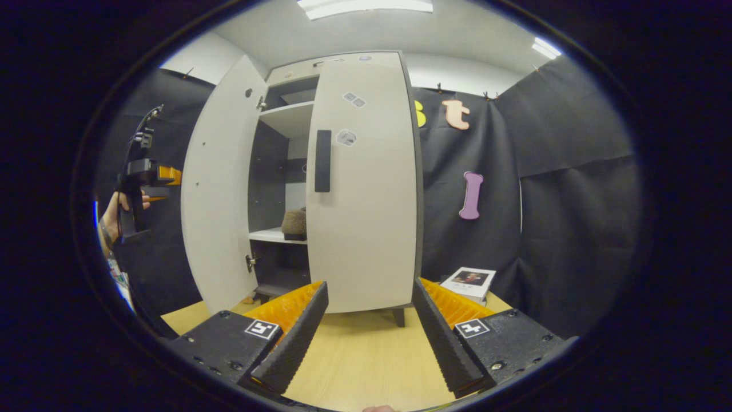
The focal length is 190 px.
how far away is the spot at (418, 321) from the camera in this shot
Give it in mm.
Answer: 460 mm.
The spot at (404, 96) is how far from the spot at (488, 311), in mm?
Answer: 543 mm.
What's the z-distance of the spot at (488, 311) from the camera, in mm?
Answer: 76 mm.
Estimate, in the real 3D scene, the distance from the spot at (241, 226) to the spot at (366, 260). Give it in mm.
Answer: 374 mm.
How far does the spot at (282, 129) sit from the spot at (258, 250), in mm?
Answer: 528 mm.
